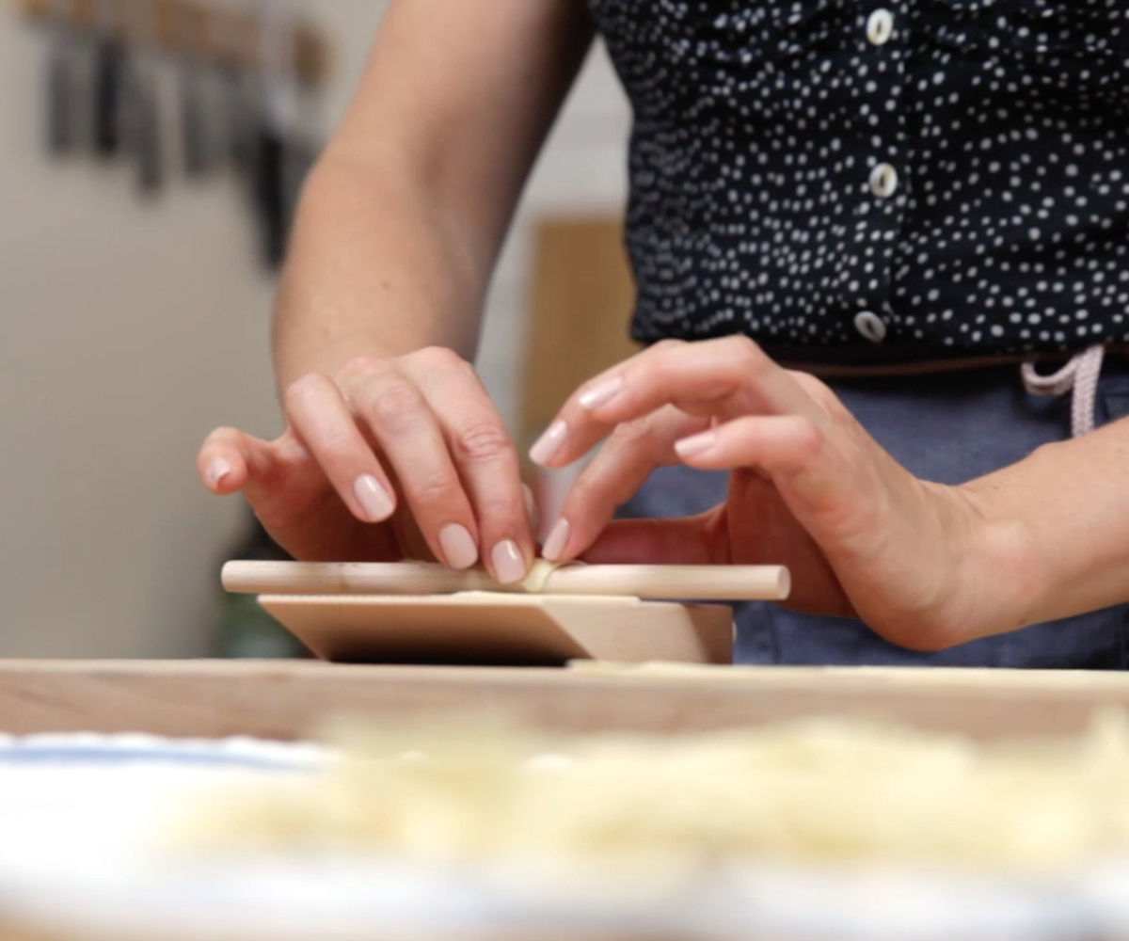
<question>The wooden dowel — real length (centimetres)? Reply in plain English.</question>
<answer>I'd guess 20.0 centimetres.</answer>
